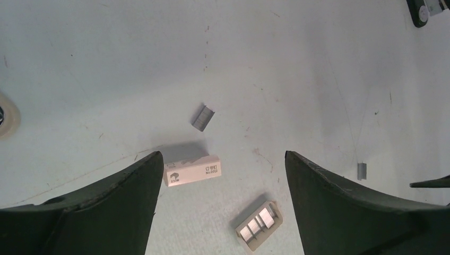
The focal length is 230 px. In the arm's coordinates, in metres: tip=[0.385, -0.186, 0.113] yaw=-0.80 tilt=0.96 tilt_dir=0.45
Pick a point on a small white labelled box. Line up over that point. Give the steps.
Small white labelled box: pixel (196, 169)
Spot straight below the gripper: (184, 145)
Offset right in the picture ≈ 0.003 m
Offset up in the picture ≈ -0.021 m
Picture right, in the arm's axes = (cos(yaw), sin(yaw)) = (cos(-0.80), sin(-0.80)) = (0.697, -0.717)
Picture up, in the arm's axes = (-sin(yaw), cos(yaw)) = (0.717, 0.697)
Move = offset right × picture right + offset up × picture up = 0.003 × (0.697, -0.717) + (-0.021) × (0.717, 0.697) = (-0.013, -0.017) m
Target = tip + move = (0.385, -0.186) + (-0.013, -0.017) = (0.372, -0.203) m
Length of the move = √((-0.013)² + (-0.017)²) = 0.021 m
Already lined up (within 0.02 m)? 0.021 ≥ 0.02, so no
